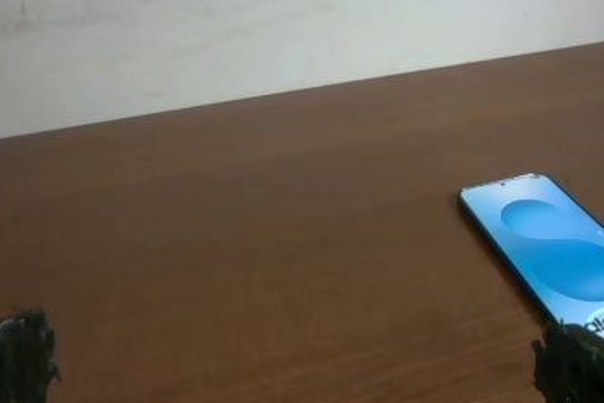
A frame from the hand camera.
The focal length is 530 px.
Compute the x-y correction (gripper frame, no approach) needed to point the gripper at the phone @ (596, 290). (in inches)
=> Shift 6.8 inches to the right and 5.3 inches down.
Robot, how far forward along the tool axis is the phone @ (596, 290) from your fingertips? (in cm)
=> Something like 17.7 centimetres.
